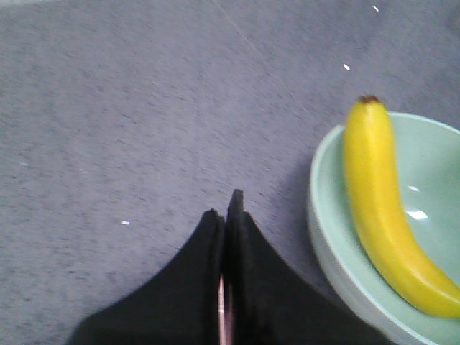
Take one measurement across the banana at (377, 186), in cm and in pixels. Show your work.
Physical size: about 17.1 cm
Edge pixels: (348, 114), (430, 314)
Apparent size = sqrt((430 - 348)^2 + (314 - 114)^2) = 216 px
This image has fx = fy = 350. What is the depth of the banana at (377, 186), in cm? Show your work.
Distance = focal length * physical size / apparent size = 350 * 17.1 / 216 = 27.7 cm
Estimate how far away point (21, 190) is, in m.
0.330
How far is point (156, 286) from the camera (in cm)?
7.2
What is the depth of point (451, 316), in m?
0.275
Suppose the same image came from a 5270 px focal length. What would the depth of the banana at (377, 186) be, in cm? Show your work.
Distance = focal length * physical size / apparent size = 5270 * 17.1 / 216 = 417.2 cm
